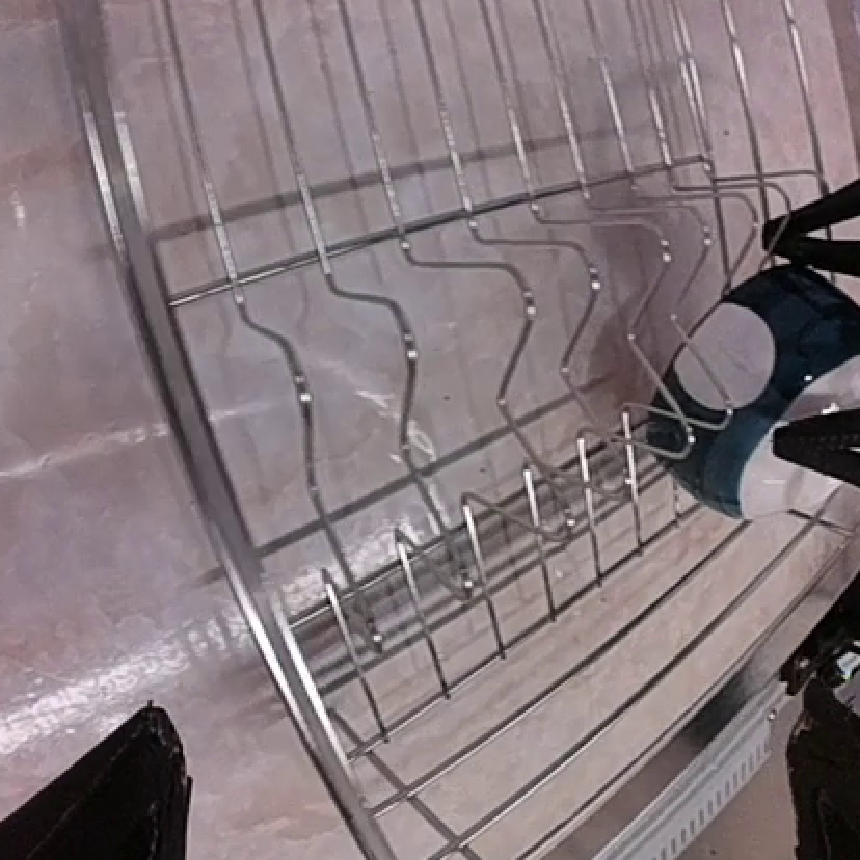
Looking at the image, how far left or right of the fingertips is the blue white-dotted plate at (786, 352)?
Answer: 11.4 centimetres right
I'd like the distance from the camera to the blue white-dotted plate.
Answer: 25.4 centimetres
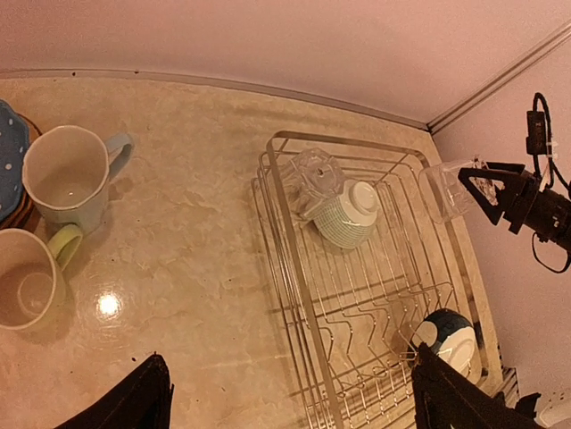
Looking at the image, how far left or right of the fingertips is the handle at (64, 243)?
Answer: 18.9 centimetres left
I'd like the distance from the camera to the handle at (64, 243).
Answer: 22.1 centimetres
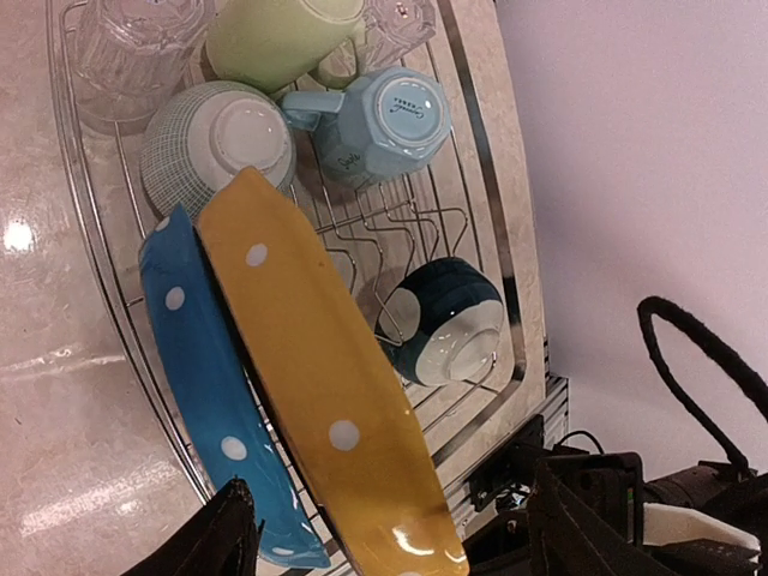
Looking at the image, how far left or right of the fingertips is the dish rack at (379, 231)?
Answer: 0.5 centimetres left
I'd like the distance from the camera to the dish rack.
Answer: 41.1 centimetres
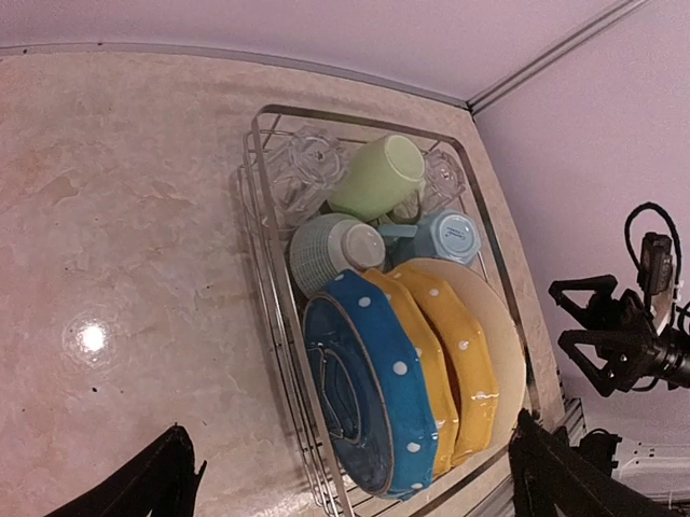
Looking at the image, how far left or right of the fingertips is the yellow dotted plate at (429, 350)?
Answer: 5.3 centimetres right
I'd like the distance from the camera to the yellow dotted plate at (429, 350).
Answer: 23.6 centimetres
